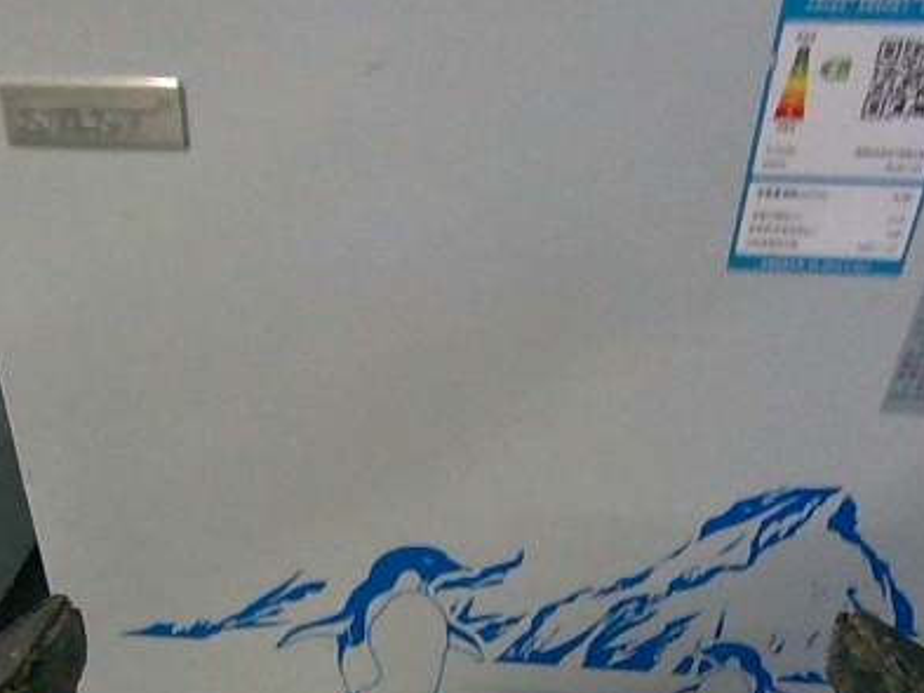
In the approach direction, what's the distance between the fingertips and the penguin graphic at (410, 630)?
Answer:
10.9 in
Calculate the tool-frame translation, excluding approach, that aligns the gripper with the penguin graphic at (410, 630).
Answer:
right 0.4 in, then down 9.6 in
